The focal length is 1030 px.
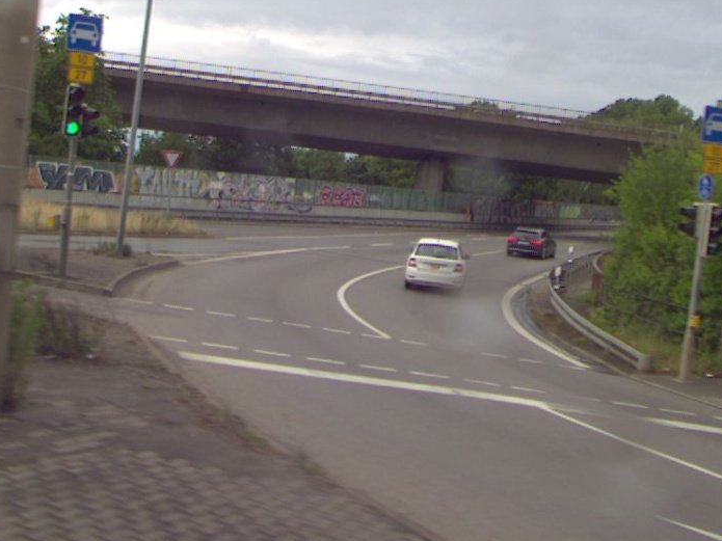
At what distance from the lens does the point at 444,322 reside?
22307 mm

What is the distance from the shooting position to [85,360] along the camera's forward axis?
29.8ft

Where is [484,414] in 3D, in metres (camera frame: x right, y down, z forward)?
(1.26, 1.43, 10.75)

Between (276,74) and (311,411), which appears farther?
(276,74)

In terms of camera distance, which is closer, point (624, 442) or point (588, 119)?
point (624, 442)

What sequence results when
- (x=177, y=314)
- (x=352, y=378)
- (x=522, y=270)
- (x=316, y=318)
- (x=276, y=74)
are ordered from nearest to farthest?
1. (x=352, y=378)
2. (x=177, y=314)
3. (x=316, y=318)
4. (x=522, y=270)
5. (x=276, y=74)

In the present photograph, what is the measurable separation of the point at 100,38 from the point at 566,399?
9653mm

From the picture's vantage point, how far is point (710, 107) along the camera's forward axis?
701 inches

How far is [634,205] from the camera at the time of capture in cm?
2439

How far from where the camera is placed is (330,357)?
1346cm

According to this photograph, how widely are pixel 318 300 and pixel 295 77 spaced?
57.7 m

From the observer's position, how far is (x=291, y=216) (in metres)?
62.8

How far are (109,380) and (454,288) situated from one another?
21267 millimetres

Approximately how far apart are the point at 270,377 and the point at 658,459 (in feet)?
12.8

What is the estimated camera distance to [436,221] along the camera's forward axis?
77.6 metres

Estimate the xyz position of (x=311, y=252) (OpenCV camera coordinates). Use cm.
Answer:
(-187, -64, 3788)

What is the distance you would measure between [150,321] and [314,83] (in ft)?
215

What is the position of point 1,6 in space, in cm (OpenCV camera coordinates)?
(-599, -423, 1658)

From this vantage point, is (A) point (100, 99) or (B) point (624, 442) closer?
(B) point (624, 442)

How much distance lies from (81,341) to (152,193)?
4718cm

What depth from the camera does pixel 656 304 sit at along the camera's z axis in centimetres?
2320

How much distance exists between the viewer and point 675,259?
75.1ft

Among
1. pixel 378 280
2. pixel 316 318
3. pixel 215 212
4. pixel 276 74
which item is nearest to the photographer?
pixel 316 318
